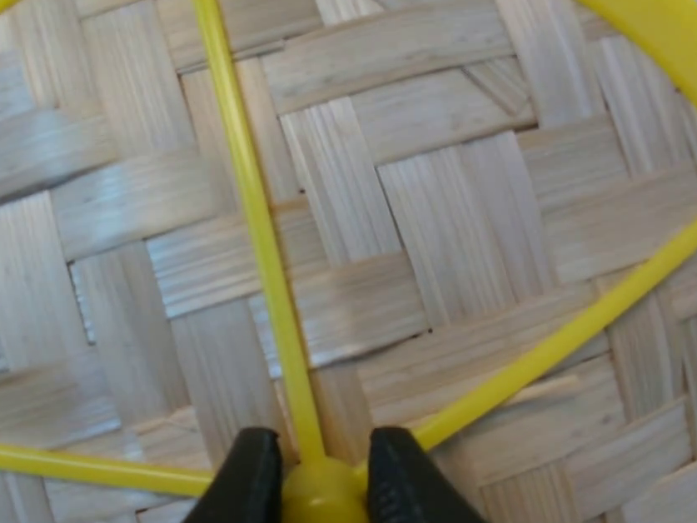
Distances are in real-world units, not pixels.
**Question:** Please determine how far apart pixel (x=82, y=23) and pixel (x=34, y=64) are. No need to be exact.
**Answer:** 0.01 m

**Question:** How far away from the viewer does pixel (x=82, y=23) sit? No need to be exact.
**Answer:** 0.12 m

**Question:** Estimate how far pixel (x=156, y=454) lies from pixel (x=336, y=374) in the physical scene. No need to be exact.
**Answer:** 0.03 m

**Question:** Any idea how far pixel (x=630, y=267) is from pixel (x=486, y=217)? No need to be exact.
**Answer:** 0.03 m

**Question:** So how far away from us is pixel (x=630, y=267) in this picture? No need to be exact.
**Answer:** 0.13 m

